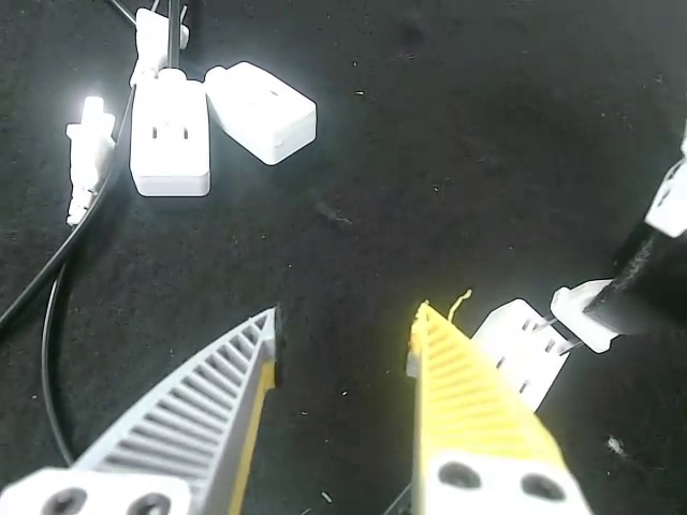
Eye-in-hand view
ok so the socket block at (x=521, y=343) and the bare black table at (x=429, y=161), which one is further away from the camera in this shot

bare black table

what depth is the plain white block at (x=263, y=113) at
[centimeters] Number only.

21.6

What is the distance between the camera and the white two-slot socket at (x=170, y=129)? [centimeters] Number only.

21.0

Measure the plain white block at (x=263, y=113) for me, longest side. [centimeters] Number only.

5.9

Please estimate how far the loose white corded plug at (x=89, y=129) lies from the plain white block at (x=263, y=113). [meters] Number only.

0.072

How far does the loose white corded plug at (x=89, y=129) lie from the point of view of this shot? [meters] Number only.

0.203

